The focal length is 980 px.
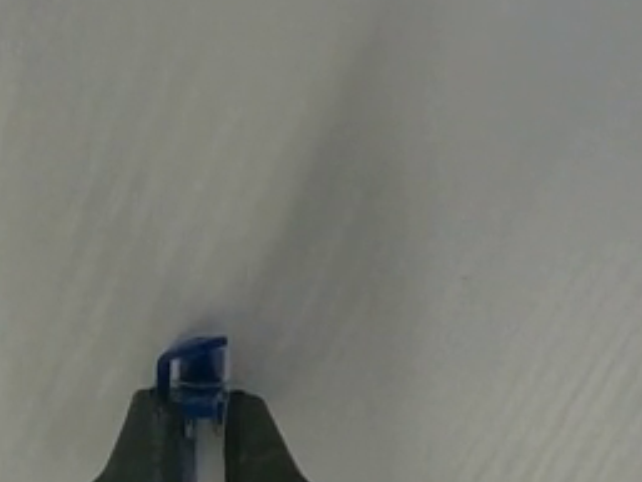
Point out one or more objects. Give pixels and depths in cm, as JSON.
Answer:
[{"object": "blue cap", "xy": [193, 360], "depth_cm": 14.5}]

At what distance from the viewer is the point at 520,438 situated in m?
0.156

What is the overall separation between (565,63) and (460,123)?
17 millimetres

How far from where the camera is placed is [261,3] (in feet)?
0.447

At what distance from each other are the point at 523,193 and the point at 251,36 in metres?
0.045

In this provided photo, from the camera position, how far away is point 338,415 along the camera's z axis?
0.152 meters

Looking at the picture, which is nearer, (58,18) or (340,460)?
(58,18)

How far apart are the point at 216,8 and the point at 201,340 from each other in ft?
0.159

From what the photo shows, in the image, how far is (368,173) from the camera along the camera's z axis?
14.4 centimetres

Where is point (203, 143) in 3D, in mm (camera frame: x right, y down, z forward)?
(-17, -14, 140)

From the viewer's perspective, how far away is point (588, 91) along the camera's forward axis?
0.471 feet

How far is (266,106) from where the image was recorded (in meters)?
0.140

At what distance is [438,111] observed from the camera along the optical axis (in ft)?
0.467

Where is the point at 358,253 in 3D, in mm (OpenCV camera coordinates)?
(5, 2, 146)

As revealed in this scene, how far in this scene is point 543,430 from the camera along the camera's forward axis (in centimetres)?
15.6
